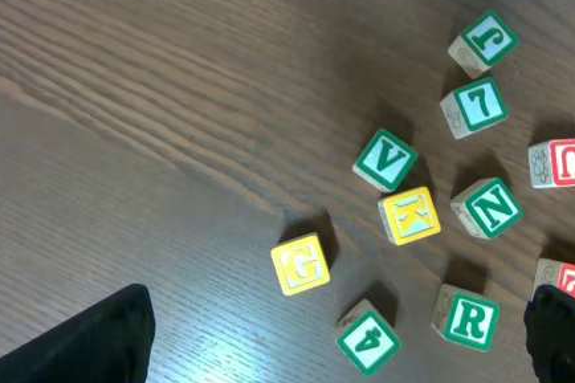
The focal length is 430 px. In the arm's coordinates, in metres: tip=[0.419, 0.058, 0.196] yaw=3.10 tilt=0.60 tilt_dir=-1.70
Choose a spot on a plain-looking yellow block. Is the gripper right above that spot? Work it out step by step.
Plain-looking yellow block: pixel (300, 263)
Spot straight below the gripper: (317, 251)
Gap right in the picture ≈ -0.010 m
Gap up in the picture ≈ -0.007 m
Picture right, in the arm's axes = (cos(yaw), sin(yaw)) = (cos(3.10), sin(3.10)) = (-0.999, 0.042)
Picture up, in the arm's axes = (-sin(yaw), cos(yaw)) = (-0.042, -0.999)
Move = gap right × picture right + gap up × picture up = -0.010 × (-0.999, 0.042) + (-0.007) × (-0.042, -0.999) = (0.010, 0.007) m
Target = tip + move = (0.419, 0.058) + (0.010, 0.007) = (0.429, 0.065) m
Length of the move = √(0.010² + 0.007²) = 0.012 m
Lined up (within 0.02 m)? 0.012 < 0.02, so yes
